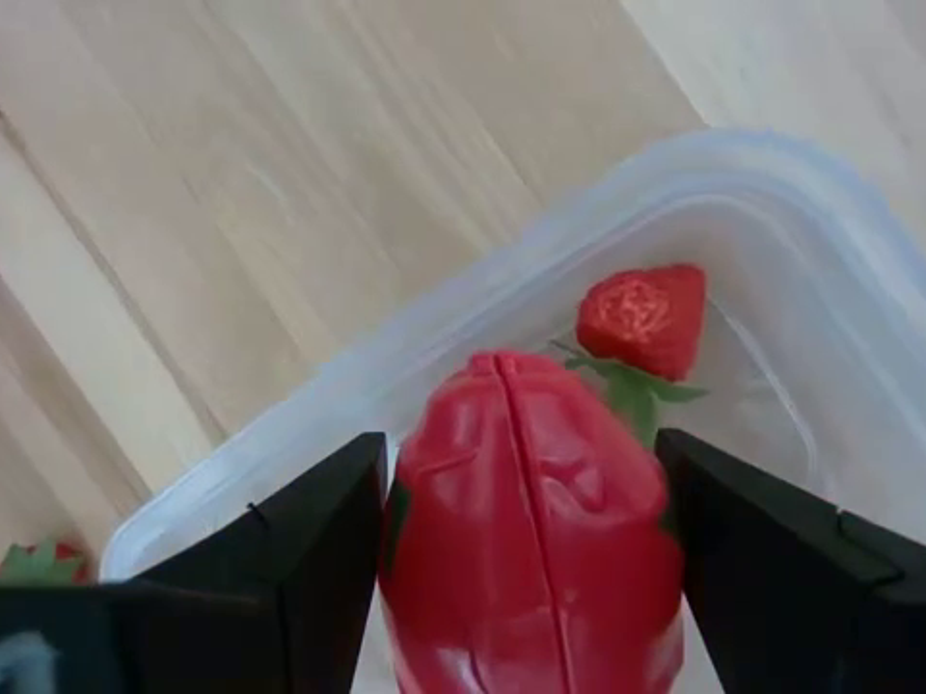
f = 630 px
The distance from the camera to the strawberry at (x=643, y=307) comes out to 148 mm.
The true width of the strawberry at (x=643, y=307) is 30 mm.
